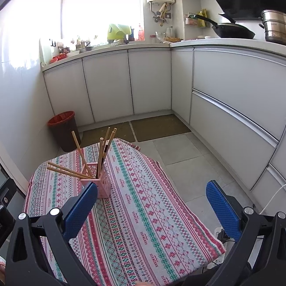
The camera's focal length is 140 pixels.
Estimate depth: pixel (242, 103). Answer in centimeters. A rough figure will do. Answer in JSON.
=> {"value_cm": 51}
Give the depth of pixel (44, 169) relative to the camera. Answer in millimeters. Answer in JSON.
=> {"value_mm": 562}
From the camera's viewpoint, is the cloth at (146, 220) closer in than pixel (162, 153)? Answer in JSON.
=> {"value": true}
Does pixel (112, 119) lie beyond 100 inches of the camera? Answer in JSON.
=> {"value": false}
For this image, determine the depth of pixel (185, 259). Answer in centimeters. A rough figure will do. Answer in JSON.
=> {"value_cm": 24}
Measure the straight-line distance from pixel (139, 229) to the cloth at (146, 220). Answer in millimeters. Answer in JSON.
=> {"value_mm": 35}
